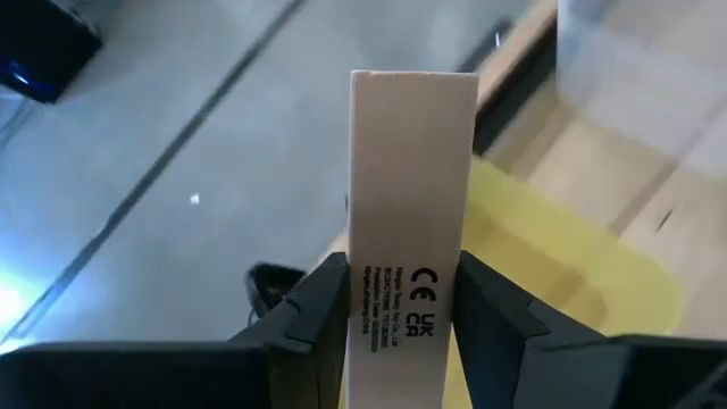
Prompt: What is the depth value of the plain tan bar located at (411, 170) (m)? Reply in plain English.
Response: From the lens, the plain tan bar located at (411, 170) is about 0.085 metres away.

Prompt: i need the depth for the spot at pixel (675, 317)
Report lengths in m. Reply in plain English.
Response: In camera coordinates, the spot at pixel (675, 317) has a depth of 0.195 metres.

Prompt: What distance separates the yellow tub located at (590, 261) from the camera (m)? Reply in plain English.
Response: The distance between the lens and the yellow tub located at (590, 261) is 0.211 metres.

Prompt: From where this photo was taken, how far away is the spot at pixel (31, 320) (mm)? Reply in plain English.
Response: The distance from the camera to the spot at pixel (31, 320) is 1636 millimetres.

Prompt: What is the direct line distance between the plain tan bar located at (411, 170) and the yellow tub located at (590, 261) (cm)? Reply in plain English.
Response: The plain tan bar located at (411, 170) and the yellow tub located at (590, 261) are 17.8 centimetres apart.

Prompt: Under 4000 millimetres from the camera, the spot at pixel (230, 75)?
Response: Yes

